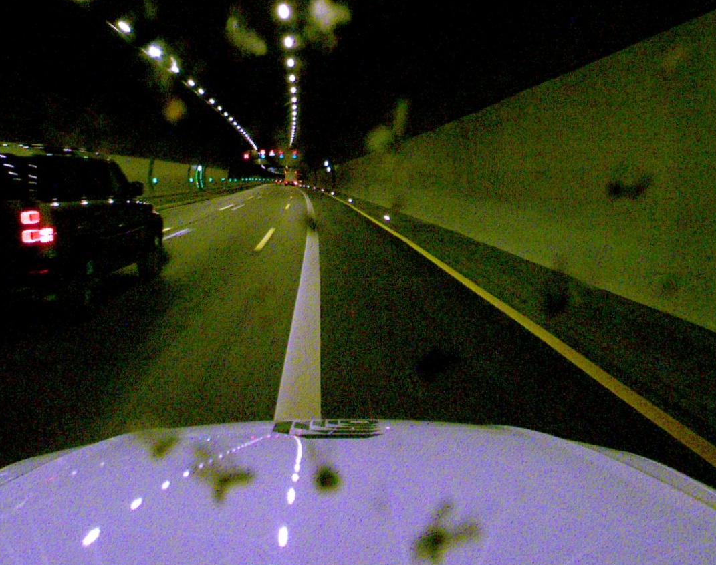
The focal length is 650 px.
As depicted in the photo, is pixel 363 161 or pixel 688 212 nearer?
pixel 688 212

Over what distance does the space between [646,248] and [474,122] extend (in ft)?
26.3

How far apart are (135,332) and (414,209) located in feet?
62.3

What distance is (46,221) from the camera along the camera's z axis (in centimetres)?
594

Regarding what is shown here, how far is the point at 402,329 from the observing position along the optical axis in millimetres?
6582

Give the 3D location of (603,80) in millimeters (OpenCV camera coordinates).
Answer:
(3214, -2623, 8418)

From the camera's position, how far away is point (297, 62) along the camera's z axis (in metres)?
30.1

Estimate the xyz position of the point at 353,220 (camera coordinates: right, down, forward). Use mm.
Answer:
(-179, -2093, 21883)

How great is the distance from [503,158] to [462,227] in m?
3.36

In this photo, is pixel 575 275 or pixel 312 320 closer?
pixel 312 320

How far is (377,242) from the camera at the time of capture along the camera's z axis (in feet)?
48.8

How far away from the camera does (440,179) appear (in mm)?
20574

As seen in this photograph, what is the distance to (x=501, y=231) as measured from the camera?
13615mm

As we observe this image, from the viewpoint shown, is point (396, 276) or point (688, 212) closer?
point (688, 212)

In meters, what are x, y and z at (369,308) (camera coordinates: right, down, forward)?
(0.11, 0.26, 7.62)

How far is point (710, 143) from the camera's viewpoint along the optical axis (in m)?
6.58

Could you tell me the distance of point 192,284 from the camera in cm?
941

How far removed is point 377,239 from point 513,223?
3.68 metres

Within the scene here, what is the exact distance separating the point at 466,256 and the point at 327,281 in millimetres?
3214

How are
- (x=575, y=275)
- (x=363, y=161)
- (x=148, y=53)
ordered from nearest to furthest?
1. (x=575, y=275)
2. (x=148, y=53)
3. (x=363, y=161)

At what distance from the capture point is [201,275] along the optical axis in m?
10.2

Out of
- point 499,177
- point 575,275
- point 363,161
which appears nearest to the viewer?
point 575,275

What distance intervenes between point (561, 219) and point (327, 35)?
14.7m
